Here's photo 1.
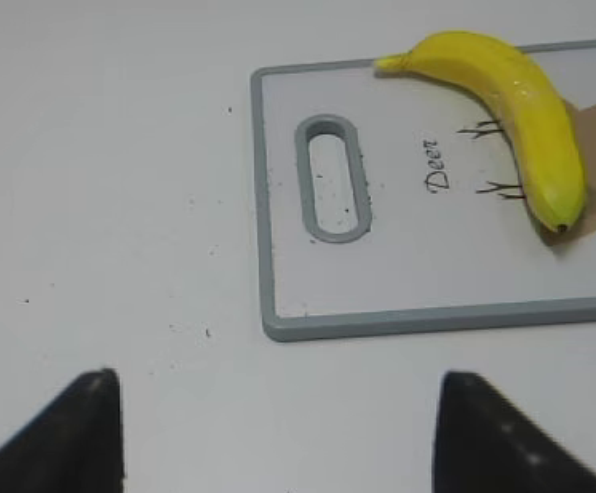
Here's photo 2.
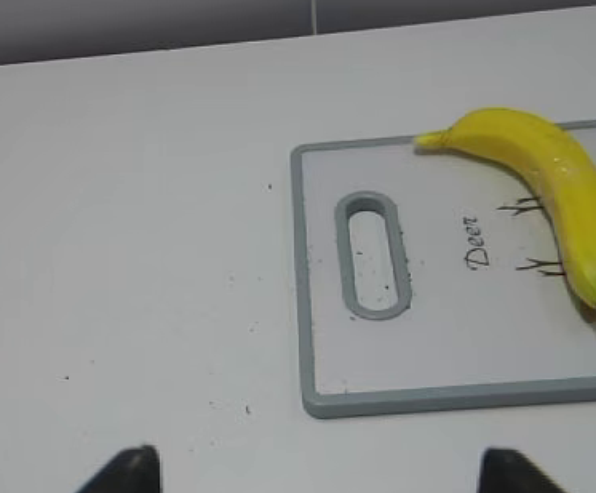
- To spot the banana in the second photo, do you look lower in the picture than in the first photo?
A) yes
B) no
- A) yes
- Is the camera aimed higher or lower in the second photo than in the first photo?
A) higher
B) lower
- A) higher
